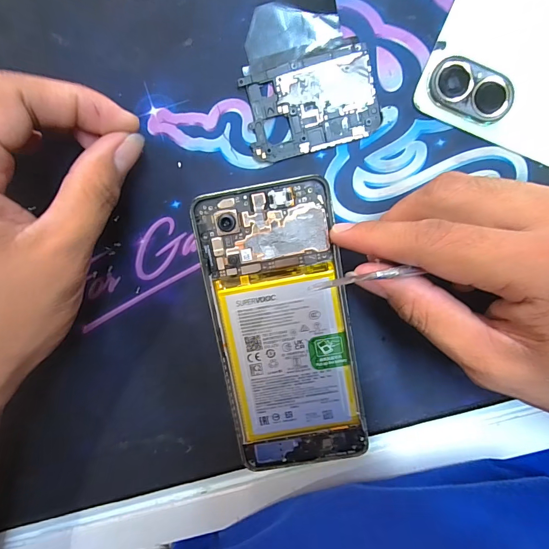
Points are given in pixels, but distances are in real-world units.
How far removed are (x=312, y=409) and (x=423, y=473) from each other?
8.2 cm

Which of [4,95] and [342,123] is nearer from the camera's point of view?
[4,95]

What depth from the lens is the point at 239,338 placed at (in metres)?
0.198

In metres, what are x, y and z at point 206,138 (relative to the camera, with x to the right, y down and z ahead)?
(-0.037, -0.073, 0.186)

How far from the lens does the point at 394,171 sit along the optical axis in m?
0.188

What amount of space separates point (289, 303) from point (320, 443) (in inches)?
3.37

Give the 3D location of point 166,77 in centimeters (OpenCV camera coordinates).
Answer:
(-5.6, -10.3, 18.0)

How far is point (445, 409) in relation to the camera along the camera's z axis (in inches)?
8.30

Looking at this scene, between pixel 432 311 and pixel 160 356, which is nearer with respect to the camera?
pixel 432 311

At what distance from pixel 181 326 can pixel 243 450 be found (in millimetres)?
82

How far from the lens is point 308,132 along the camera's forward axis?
0.183 meters

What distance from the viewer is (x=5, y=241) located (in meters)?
0.125

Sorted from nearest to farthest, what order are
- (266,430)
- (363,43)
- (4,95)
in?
(4,95)
(363,43)
(266,430)

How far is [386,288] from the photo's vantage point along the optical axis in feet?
0.520

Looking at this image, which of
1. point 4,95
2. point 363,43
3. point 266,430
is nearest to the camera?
point 4,95

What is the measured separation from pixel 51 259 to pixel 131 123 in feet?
0.234

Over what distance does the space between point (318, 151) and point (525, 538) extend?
194 mm

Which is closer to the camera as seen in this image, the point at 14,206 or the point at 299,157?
the point at 14,206

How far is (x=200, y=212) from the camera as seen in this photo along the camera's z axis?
187 millimetres

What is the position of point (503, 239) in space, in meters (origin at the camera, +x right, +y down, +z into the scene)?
(0.081, -0.012, 0.125)

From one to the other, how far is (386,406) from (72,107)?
0.222 meters

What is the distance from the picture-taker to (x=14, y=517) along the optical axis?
22.8 cm

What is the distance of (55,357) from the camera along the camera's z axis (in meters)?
0.210
